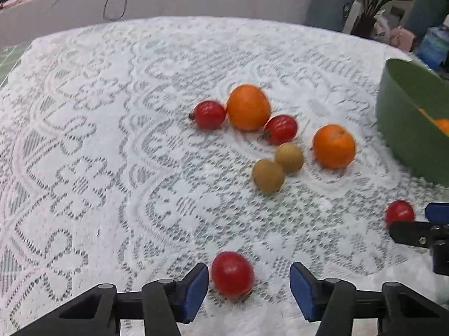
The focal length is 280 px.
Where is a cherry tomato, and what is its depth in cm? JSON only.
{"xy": [231, 278], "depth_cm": 16.5}
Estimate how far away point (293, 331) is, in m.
0.18
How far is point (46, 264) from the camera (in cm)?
16.6
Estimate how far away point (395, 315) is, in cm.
7.1
